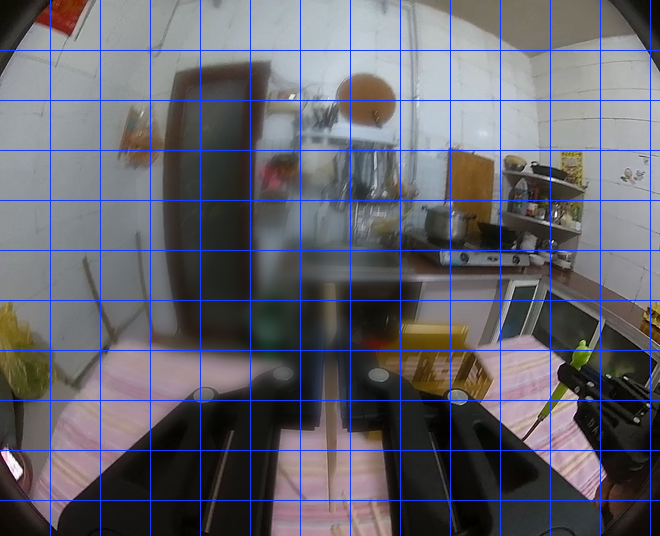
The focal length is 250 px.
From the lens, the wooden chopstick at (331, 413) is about 0.3 ft away.
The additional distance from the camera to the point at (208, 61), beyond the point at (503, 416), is 2.7 ft.
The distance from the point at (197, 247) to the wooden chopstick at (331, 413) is 5.4 ft.
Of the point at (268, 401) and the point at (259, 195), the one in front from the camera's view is the point at (268, 401).
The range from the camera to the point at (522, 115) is 4.7 ft.
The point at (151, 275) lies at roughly 4.9 ft from the camera.
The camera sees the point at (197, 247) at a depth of 4.9 ft.
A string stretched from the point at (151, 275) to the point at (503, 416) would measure 6.5 ft.
